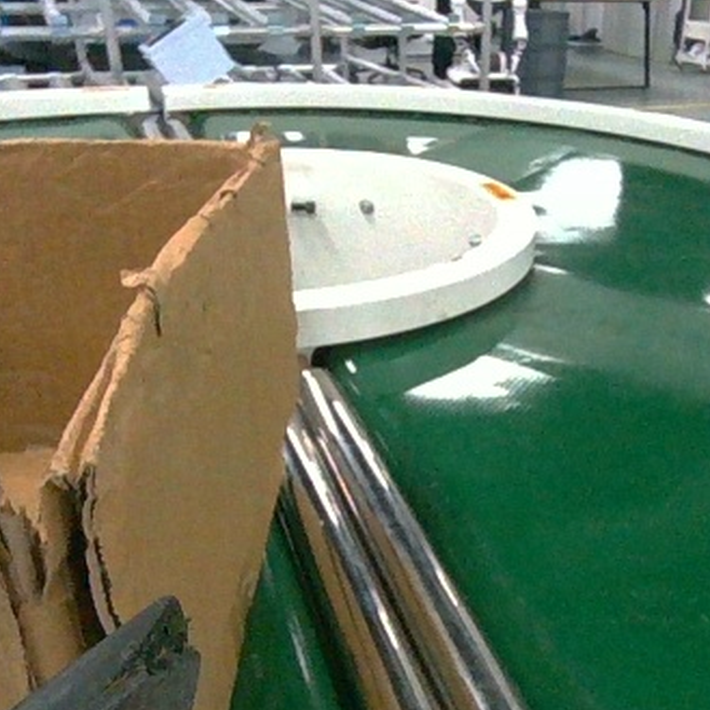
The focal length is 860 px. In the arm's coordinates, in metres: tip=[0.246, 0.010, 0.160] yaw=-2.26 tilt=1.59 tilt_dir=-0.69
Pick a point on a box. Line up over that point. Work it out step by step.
Box: pixel (180, 398)
Spot straight below the gripper: below the image
Error right in the image ~ -0.098 m
Error up in the image ~ 0.152 m
Image right, in the arm's axes = (cos(yaw), sin(yaw)) = (cos(-2.26), sin(-2.26)) = (-0.636, -0.772)
Image up, in the arm's axes = (-sin(yaw), cos(yaw)) = (0.772, -0.636)
Move = error right * image right + error up * image up = -0.098 * (-0.636, -0.772) + 0.152 * (0.772, -0.636) = (0.180, -0.021) m
Goal = tip + move = (0.246, 0.010) + (0.180, -0.021) = (0.426, -0.011) m
Distance to move = sqrt(0.180**2 + (-0.021)**2) = 0.181 m
Lined up already (within 0.02 m)? 0.181 >= 0.02, so no
